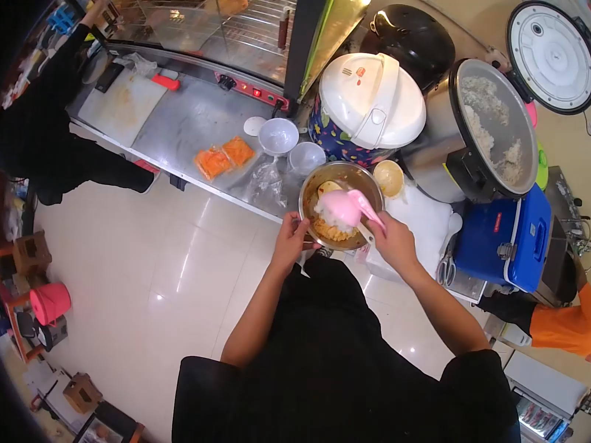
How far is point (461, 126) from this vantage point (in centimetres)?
33.3

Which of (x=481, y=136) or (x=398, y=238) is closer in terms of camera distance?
(x=398, y=238)

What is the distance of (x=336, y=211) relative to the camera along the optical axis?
1.582ft

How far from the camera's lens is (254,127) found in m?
0.58

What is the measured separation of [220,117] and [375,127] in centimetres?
43.8

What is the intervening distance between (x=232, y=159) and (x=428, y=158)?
0.53m

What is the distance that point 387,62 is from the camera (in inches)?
14.87

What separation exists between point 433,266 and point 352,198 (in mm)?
407

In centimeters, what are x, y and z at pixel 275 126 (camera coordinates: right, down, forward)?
(-5.8, -25.1, 56.4)

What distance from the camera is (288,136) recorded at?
57.9 cm

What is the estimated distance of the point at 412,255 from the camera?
15.84 inches

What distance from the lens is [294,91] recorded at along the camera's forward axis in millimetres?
448

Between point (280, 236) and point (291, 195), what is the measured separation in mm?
147

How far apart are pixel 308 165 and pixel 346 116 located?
0.16 m

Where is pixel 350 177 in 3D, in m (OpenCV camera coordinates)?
(0.140, -0.113, 0.568)

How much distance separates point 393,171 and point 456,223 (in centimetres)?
31.2

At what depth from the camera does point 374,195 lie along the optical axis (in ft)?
1.81

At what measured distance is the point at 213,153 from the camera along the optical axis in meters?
0.55

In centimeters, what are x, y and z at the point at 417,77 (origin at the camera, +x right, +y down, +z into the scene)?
(32.7, -40.8, 47.5)
